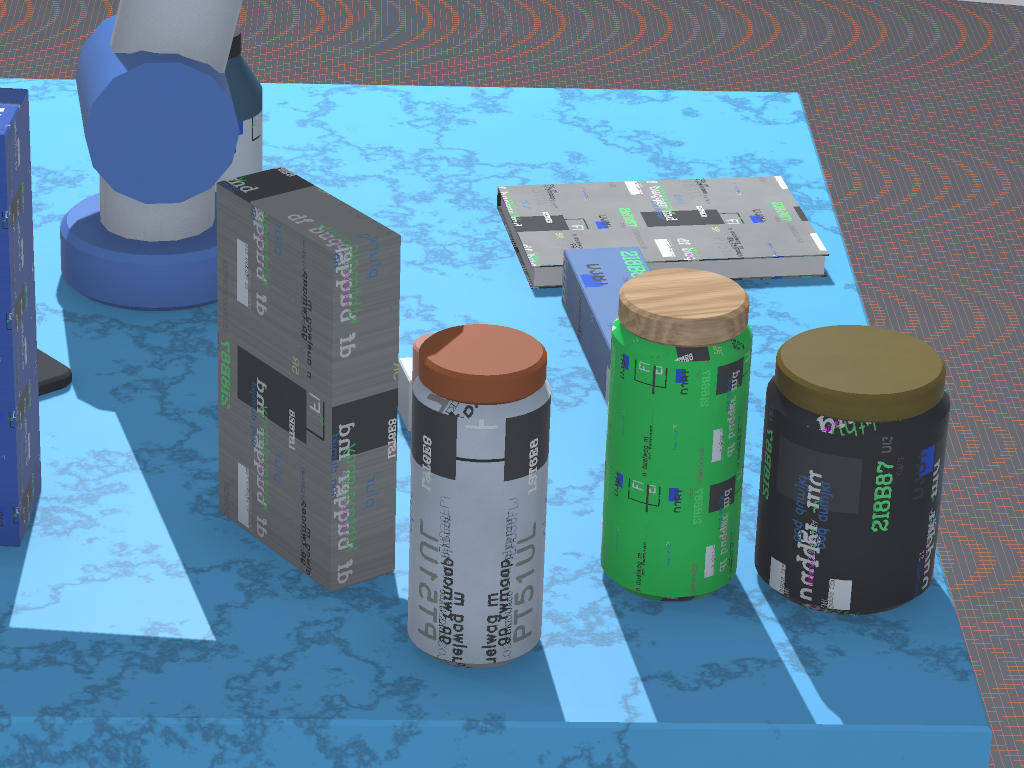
**please estimate depth for the surface at 718,93
[a] 2.27 m [b] 1.42 m**
a

**I'd like to know the distance between the surface at 760,377 and the surface at 922,375.
[a] 0.16 m [b] 0.49 m [c] 0.28 m**
c

**Camera distance of the book at 665,226?
[a] 2.03 m [b] 3.05 m [c] 1.35 m**
a

**does the jar at 852,469 sit further than 1 m away from the lens
[a] Yes [b] No**
a

**Which sits closer to the camera, the box at 308,375 or the surface at 77,250, in this frame?
[a] the surface at 77,250 [b] the box at 308,375**
b

